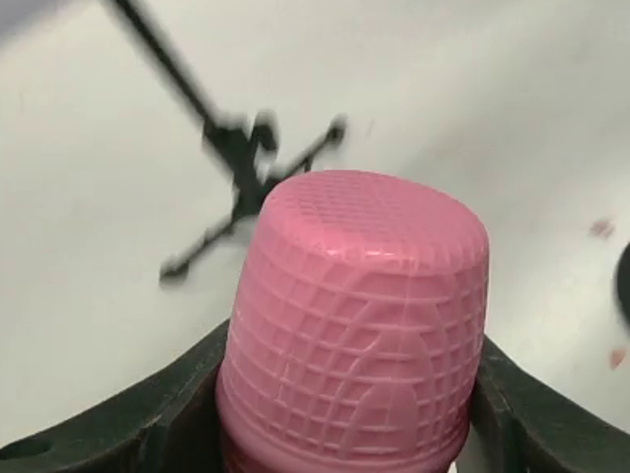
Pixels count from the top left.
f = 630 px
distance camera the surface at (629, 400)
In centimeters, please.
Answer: approximately 38.6 cm
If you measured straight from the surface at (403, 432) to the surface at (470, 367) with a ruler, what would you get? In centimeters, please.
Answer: approximately 1.5 cm
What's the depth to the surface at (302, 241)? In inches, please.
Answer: approximately 3.6 in
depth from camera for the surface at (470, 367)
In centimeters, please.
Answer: approximately 9.9 cm
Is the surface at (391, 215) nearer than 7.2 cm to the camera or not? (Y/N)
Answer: N
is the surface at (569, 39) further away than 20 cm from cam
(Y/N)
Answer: Y
